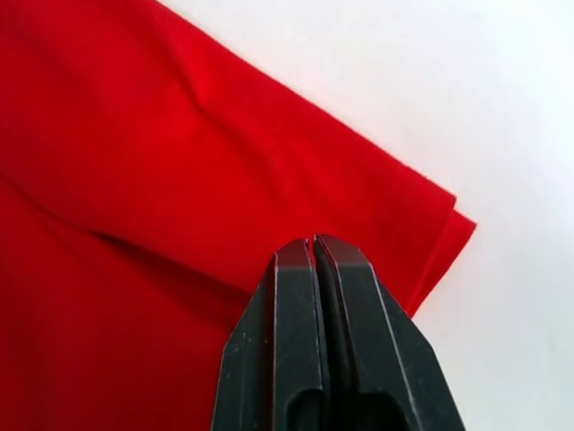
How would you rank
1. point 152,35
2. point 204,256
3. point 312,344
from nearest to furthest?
point 312,344 → point 204,256 → point 152,35

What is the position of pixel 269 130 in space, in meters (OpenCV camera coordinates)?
(-0.005, -0.026, 0.126)

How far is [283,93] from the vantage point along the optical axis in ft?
0.441

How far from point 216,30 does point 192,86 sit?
0.034 metres

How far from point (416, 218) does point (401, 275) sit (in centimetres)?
1.7

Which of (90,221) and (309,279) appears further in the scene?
(90,221)

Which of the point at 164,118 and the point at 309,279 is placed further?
the point at 164,118

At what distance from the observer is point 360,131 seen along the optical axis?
0.429 ft

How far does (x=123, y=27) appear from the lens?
142mm

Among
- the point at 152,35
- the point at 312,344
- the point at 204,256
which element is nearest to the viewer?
the point at 312,344

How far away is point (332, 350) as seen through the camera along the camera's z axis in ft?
0.207

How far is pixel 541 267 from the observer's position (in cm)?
12.1

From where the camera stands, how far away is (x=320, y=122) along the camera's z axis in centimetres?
12.9

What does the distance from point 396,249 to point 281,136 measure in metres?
0.048

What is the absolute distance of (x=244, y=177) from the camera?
4.72 inches

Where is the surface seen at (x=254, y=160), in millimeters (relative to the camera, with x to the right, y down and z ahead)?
(-10, -16, 122)

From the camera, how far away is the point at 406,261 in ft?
0.364

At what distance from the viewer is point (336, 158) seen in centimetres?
12.3

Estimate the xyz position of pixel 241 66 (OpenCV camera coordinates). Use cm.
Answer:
(-1.5, -5.0, 13.9)
